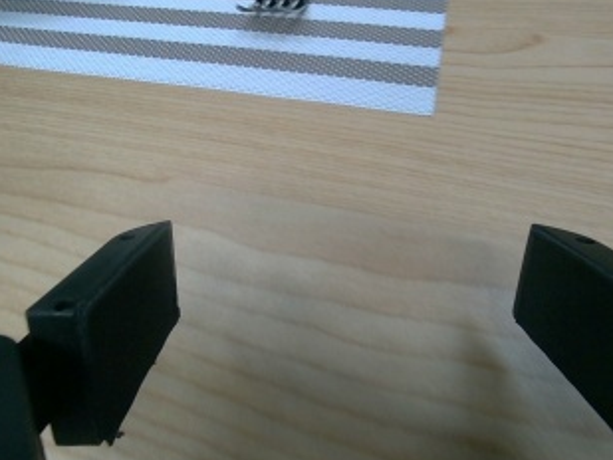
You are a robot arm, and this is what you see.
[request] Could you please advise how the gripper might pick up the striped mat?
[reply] Pinch it gently by an edge or corner and lift slowly, after clearing anything resting on it.
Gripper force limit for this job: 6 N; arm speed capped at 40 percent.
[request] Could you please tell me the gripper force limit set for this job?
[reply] 6 N
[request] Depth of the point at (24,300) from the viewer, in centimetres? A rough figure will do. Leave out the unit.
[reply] 13
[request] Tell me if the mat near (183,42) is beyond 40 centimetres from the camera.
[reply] no
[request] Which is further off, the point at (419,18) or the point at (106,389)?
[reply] point at (419,18)
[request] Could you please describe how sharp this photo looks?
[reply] The photo is somewhat soft and grainy, with little fine detail.
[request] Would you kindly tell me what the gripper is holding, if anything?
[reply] Nothing; the jaws are empty.
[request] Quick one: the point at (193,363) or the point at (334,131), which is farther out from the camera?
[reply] point at (334,131)
